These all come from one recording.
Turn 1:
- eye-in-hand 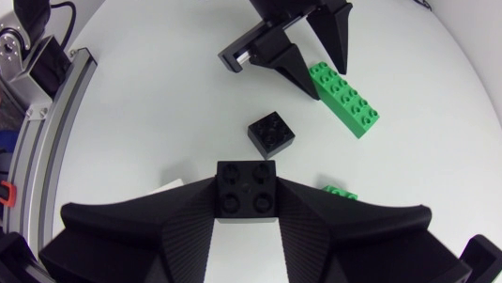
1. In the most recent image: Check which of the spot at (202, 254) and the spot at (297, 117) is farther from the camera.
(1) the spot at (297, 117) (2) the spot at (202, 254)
(1)
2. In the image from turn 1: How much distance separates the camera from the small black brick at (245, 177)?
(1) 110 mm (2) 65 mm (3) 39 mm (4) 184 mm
(1)
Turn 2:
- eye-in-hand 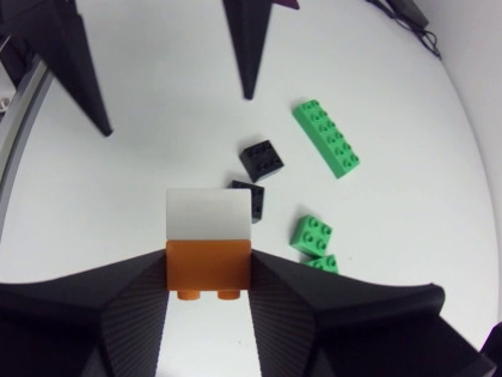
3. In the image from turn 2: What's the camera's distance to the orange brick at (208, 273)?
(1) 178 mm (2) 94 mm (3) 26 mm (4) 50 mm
(2)
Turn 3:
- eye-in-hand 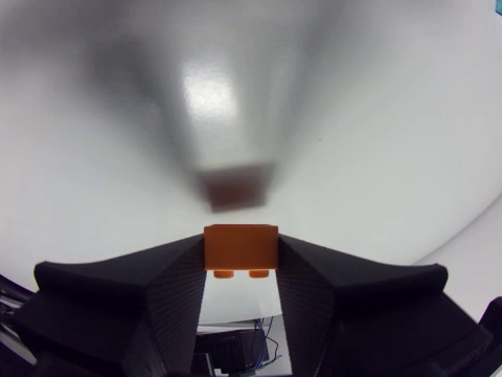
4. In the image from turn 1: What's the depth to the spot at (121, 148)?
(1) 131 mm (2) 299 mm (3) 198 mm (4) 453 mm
(3)
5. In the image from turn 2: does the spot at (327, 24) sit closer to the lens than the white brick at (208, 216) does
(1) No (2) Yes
(1)
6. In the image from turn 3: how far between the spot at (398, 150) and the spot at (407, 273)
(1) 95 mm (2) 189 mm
(1)
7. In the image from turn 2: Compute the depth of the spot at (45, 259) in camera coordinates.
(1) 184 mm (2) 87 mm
(1)
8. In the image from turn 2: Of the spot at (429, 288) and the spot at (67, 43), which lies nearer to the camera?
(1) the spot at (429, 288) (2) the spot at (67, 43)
(1)
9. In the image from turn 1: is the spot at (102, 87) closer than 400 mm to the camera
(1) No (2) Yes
(2)
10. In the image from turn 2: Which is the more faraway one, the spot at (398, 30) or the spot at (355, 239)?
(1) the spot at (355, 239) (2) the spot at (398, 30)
(2)
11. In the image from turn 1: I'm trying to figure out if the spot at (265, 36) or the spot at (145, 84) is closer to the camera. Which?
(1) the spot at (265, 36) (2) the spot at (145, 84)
(1)
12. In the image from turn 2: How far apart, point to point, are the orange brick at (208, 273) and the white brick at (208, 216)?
21 mm.
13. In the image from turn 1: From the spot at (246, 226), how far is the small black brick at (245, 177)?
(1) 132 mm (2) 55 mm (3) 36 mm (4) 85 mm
(4)
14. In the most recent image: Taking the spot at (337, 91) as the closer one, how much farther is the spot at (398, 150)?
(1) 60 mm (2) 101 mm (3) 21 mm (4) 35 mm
(4)
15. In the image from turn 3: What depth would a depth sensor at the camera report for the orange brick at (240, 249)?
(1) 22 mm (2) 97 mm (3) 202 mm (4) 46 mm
(2)
